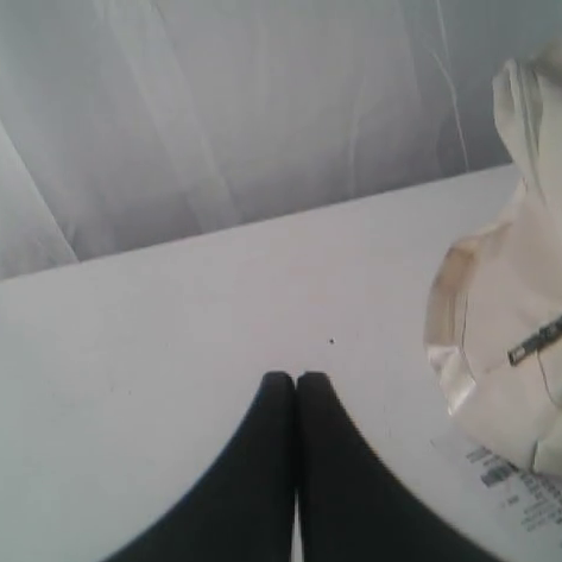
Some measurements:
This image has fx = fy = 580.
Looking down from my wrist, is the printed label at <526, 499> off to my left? No
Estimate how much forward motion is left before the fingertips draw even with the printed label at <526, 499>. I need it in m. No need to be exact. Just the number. 0.13
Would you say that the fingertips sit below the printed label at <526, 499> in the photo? No
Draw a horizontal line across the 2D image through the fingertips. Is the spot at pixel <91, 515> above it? No
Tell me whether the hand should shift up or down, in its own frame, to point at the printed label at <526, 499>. down
